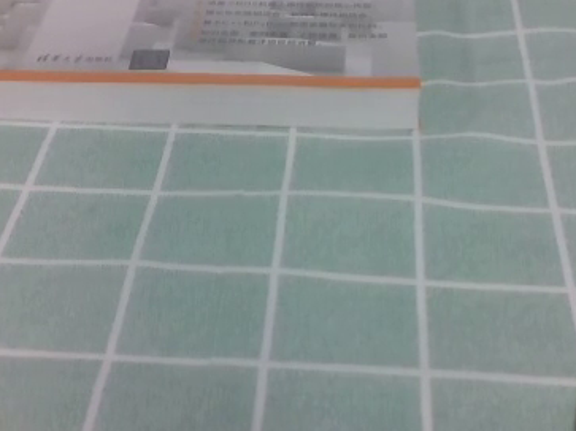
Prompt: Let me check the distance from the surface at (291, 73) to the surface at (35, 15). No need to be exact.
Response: 12 centimeters.

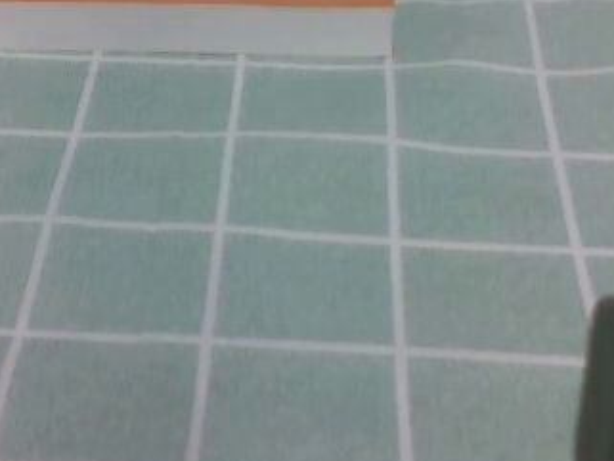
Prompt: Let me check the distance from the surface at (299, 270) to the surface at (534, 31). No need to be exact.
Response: 14 centimeters.

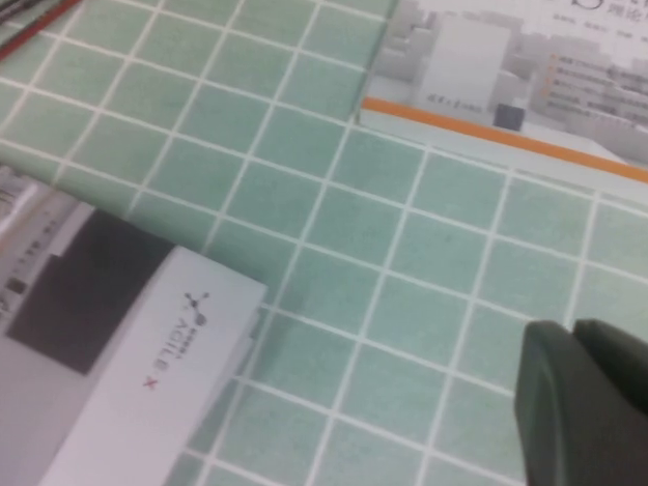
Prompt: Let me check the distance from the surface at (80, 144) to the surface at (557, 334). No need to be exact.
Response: 33 centimeters.

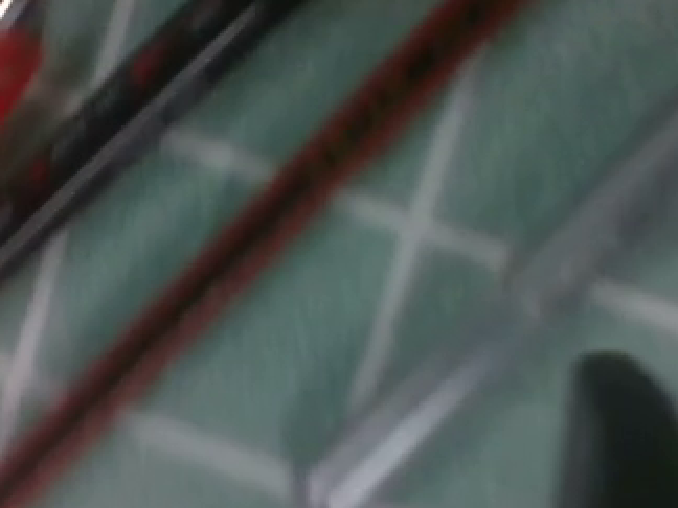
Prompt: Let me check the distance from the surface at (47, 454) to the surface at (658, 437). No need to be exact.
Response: 11 centimeters.

